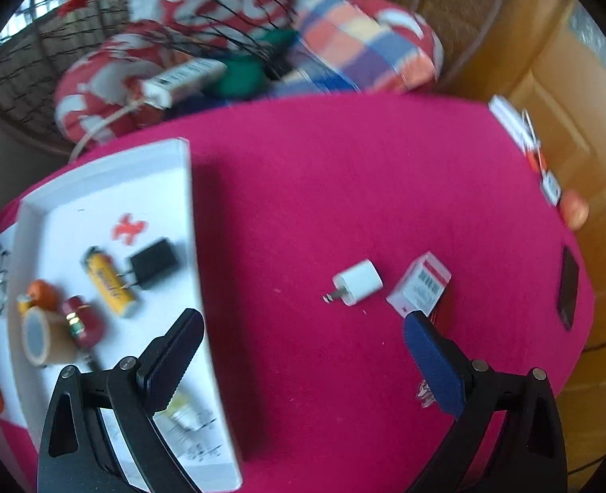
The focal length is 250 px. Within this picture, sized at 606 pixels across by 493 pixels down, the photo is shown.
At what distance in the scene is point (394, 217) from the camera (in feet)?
0.812

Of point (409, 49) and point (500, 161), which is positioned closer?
point (409, 49)

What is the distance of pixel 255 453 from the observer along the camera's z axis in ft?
0.501

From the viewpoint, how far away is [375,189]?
0.843 feet

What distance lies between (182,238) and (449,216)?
29.6 cm

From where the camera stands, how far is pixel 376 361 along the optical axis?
195 millimetres

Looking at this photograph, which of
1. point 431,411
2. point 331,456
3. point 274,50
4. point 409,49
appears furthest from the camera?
point 274,50

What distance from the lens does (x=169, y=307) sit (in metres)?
0.186

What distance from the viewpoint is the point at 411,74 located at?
301 millimetres

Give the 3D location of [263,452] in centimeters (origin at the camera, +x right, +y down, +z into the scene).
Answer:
(-3.4, 17.7, 15.4)

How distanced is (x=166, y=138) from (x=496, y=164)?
0.520 metres

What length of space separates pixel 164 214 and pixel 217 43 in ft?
1.687

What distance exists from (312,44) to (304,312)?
51.9 centimetres

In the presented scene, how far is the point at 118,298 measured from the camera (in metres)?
0.168

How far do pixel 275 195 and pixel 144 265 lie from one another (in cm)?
14.0

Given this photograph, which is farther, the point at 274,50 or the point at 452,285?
the point at 274,50

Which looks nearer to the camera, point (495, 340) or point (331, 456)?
point (331, 456)

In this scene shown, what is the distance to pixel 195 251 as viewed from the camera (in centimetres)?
20.8

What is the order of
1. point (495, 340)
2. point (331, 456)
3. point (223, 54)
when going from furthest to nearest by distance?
point (223, 54)
point (495, 340)
point (331, 456)

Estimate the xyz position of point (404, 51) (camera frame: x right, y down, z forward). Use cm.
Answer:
(16.6, -32.1, 28.3)

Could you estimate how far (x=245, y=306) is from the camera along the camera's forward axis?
0.651 feet

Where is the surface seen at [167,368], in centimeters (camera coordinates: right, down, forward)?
(-4.9, 4.4, 7.0)

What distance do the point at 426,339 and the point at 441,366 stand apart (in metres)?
0.015
